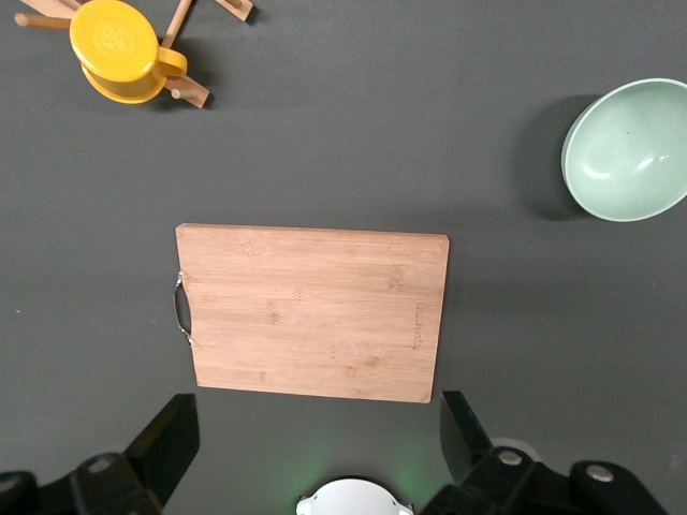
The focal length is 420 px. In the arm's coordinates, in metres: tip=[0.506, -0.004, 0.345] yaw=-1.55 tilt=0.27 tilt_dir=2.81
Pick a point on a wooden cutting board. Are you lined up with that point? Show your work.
Wooden cutting board: pixel (306, 311)
Spot straight below the gripper: (365, 215)
Gap right in the image: about -0.075 m
Gap up in the image: about -0.123 m
Image right, in the arm's axes = (cos(yaw), sin(yaw)) = (cos(-1.55), sin(-1.55)) = (0.021, -1.000)
Image up, in the arm's axes = (-sin(yaw), cos(yaw)) = (1.000, 0.021)
Move = gap right * image right + gap up * image up = -0.075 * (0.021, -1.000) + (-0.123) * (1.000, 0.021) = (-0.125, 0.072) m
Target = tip + move = (0.506, -0.004) + (-0.125, 0.072) = (0.381, 0.068) m
Distance to move = sqrt((-0.125)^2 + 0.072^2) = 0.144 m
Lined up (within 0.02 m)? 0.144 >= 0.02, so no
